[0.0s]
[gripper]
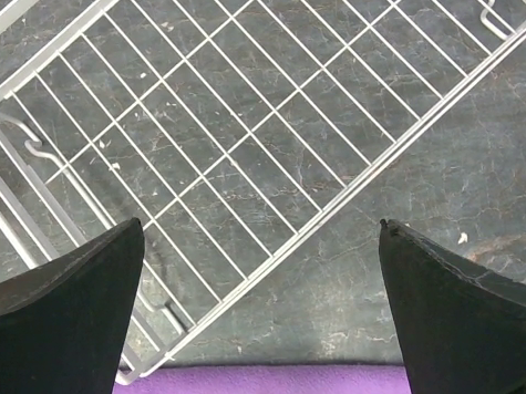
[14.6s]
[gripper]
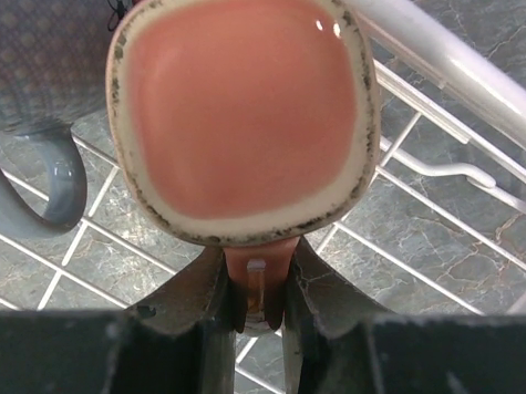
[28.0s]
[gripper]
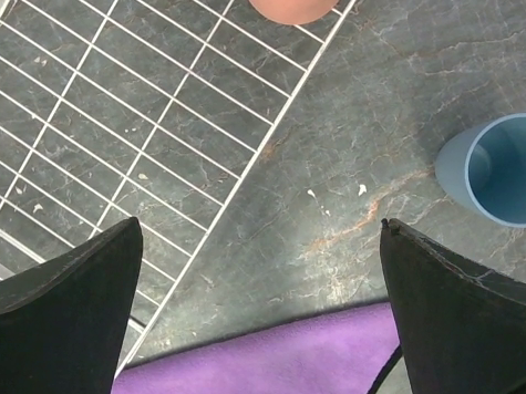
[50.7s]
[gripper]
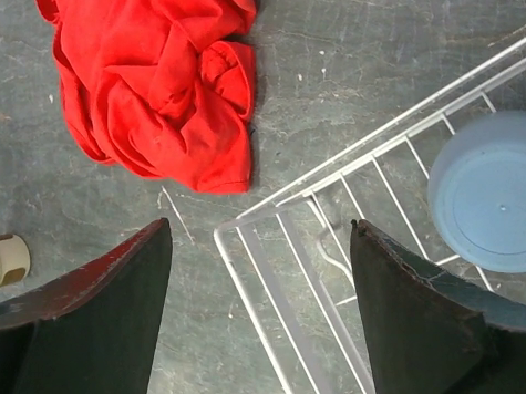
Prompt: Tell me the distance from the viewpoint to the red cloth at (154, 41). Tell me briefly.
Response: About 15.1 inches.

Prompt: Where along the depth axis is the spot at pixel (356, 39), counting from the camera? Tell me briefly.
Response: Estimated at 13.0 inches.

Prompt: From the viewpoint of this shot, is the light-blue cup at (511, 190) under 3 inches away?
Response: Nope

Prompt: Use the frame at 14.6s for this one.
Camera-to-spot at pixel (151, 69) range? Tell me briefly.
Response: Roughly 2.5 inches.

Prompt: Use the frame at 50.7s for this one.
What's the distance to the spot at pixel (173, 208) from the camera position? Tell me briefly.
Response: 17.7 inches.

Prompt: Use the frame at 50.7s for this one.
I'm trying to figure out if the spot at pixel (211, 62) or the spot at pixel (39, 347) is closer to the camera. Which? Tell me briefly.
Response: The spot at pixel (39, 347) is closer.

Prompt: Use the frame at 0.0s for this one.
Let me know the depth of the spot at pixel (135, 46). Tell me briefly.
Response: The spot at pixel (135, 46) sits about 16.0 inches away.

